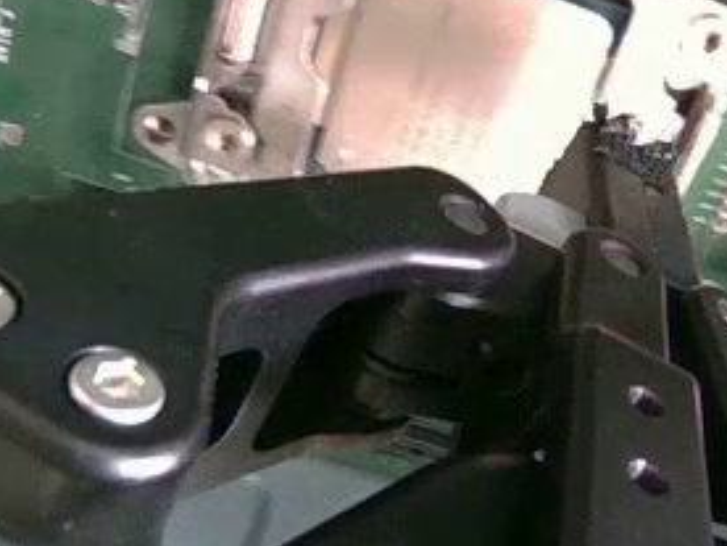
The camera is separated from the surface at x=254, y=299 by 9.0 centimeters.
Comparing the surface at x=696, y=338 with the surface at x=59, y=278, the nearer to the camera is the surface at x=59, y=278.
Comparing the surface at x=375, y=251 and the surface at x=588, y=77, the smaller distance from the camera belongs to the surface at x=375, y=251.
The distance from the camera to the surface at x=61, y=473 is 7.0 centimeters.
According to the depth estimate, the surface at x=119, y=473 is 7.1 centimeters from the camera.
